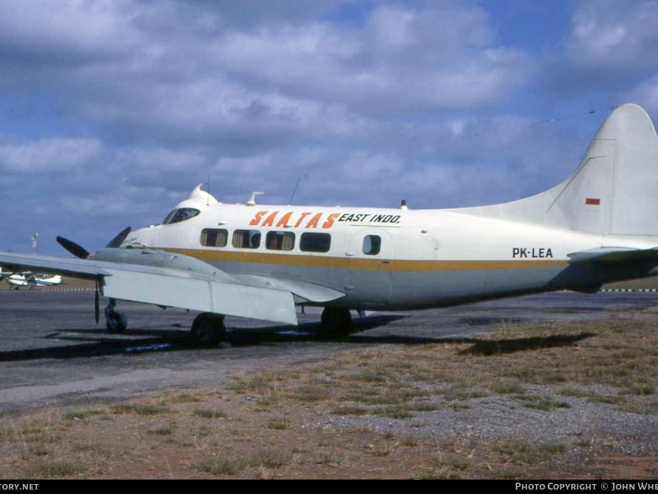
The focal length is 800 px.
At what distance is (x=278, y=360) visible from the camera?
1765cm

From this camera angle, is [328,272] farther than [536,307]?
No

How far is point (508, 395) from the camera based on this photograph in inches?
492

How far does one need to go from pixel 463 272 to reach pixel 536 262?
5.93 feet

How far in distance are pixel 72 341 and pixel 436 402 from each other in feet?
43.4

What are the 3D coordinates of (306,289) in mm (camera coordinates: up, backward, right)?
(-1139, -21342, -612)

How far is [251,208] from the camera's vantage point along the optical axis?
23.6 meters

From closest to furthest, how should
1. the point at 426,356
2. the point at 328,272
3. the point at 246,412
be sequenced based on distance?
the point at 246,412, the point at 426,356, the point at 328,272

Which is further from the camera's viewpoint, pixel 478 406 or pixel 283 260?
pixel 283 260

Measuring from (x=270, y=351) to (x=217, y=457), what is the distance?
1115 centimetres

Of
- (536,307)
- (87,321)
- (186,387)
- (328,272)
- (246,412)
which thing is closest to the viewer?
(246,412)

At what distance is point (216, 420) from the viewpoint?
10.7m

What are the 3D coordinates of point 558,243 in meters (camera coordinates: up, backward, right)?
(0.07, -19.04, 5.48)

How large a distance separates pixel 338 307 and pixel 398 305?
1.89 metres

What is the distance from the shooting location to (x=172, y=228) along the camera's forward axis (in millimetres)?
23656

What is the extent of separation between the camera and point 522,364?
15.9m

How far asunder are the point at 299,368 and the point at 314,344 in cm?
560

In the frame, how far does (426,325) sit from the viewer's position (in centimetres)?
2723

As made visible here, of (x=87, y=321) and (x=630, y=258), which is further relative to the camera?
(x=87, y=321)

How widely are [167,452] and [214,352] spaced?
10.8m

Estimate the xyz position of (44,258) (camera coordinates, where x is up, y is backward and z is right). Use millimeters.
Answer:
(-269, -19023, -6795)

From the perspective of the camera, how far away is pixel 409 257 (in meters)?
20.5

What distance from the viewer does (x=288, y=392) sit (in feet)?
42.2
